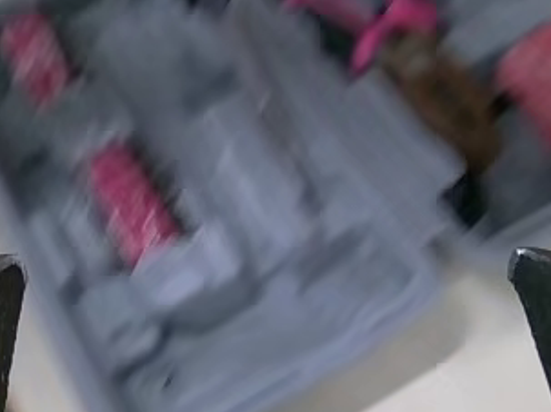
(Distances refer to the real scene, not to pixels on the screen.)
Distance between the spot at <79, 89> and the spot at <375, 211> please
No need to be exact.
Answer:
It comes to 12 cm.
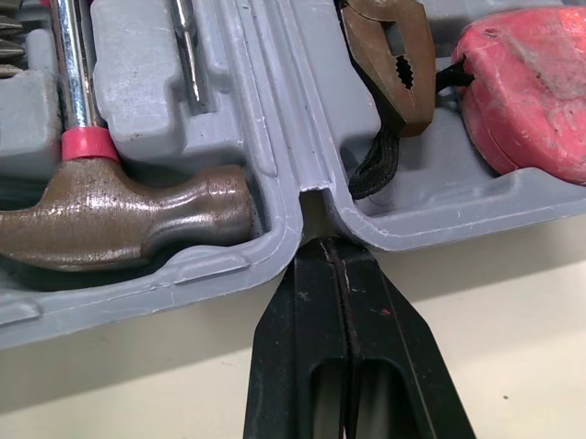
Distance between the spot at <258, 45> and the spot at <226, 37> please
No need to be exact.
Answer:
It comes to 1 cm.
